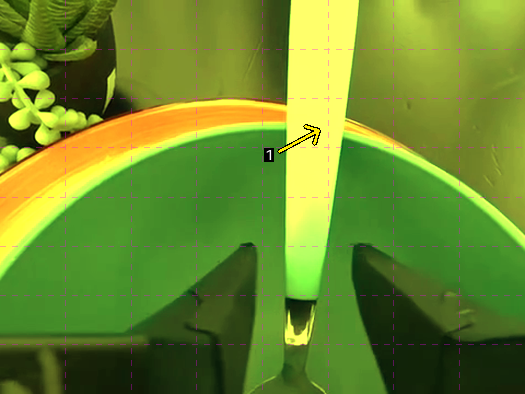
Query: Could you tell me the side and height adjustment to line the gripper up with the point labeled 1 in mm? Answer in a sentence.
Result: It needs 1 mm right and 42 mm up.
